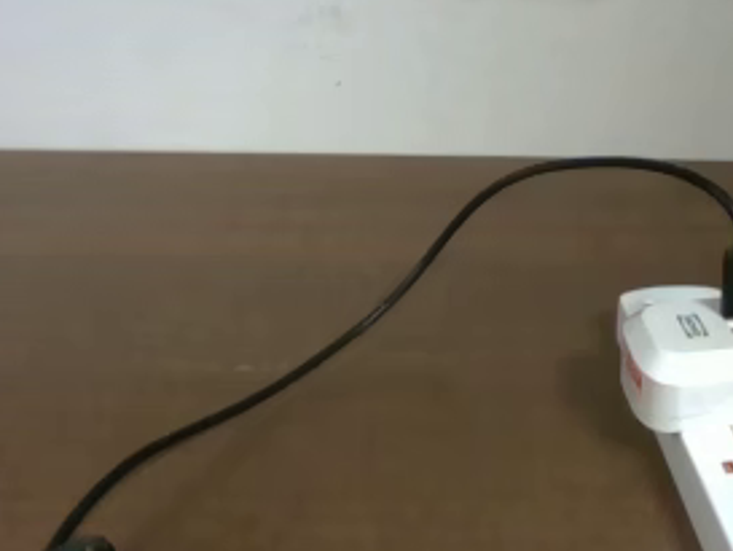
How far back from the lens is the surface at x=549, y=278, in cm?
approximately 47.3 centimetres
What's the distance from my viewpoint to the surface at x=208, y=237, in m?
approximately 0.536 metres
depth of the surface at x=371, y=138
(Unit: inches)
approximately 24.6 inches
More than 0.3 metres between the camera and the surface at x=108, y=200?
yes
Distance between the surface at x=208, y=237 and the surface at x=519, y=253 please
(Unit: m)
approximately 0.181 metres
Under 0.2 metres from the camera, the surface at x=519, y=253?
no
